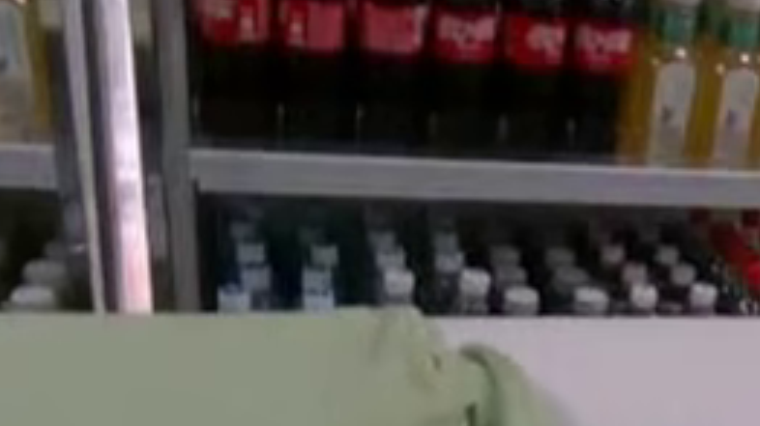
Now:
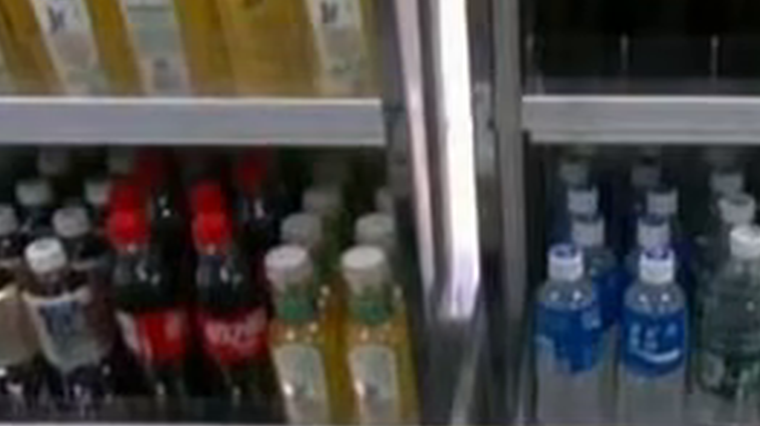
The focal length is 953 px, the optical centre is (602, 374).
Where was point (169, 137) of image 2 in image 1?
out of view
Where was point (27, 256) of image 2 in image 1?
out of view
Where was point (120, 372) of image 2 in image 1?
out of view
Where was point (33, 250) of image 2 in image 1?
out of view
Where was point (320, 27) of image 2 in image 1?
out of view
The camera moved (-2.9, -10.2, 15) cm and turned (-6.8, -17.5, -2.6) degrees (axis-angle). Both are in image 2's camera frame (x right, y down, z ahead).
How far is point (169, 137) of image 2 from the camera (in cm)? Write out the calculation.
In image 1: out of view, so can't triangulate
Depth by eye ≈ 78.0 cm
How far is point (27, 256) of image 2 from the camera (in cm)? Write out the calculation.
In image 1: out of view, so can't triangulate
Depth by eye ≈ 85.8 cm
